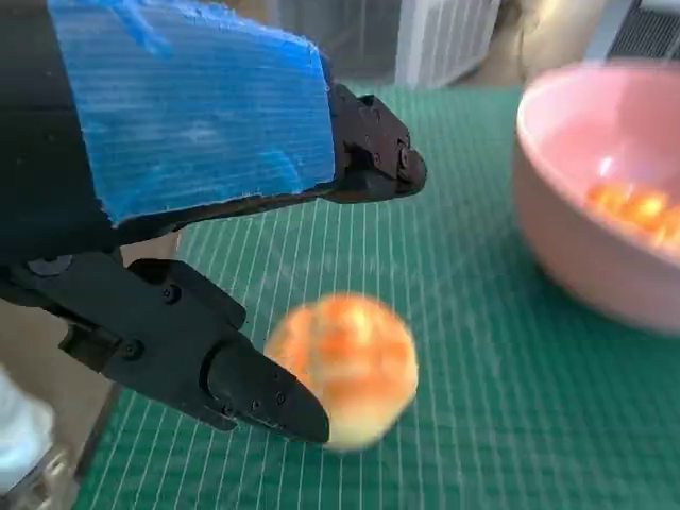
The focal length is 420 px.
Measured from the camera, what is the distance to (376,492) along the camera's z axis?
0.652 feet

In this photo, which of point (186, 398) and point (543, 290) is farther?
point (543, 290)

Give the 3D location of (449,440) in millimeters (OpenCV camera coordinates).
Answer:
(58, 94, 214)

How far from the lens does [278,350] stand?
20.9 centimetres

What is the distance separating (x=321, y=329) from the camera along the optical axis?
204 mm

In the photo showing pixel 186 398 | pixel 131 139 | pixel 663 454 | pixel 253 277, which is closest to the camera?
pixel 131 139

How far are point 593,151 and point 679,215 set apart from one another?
84mm

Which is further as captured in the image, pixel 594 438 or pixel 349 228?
pixel 349 228

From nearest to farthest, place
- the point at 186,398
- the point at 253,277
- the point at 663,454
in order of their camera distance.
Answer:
the point at 186,398 → the point at 663,454 → the point at 253,277

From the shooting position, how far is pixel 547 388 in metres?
0.232

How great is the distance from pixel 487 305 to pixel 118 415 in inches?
8.94

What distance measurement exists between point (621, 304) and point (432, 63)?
1573mm

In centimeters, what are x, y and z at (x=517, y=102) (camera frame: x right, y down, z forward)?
(19.0, -16.5, 43.9)

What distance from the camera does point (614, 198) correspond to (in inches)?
10.13

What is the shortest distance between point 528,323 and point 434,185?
140 mm

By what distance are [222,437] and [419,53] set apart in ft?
5.033

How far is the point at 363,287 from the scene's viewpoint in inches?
10.98

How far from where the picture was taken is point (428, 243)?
1.000ft

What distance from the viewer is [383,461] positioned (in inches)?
8.19

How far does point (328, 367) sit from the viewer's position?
18.9cm

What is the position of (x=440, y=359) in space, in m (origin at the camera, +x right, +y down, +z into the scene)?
(0.060, 0.060, 0.244)

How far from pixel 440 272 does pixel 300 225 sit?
110 mm

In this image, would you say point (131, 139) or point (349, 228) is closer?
point (131, 139)
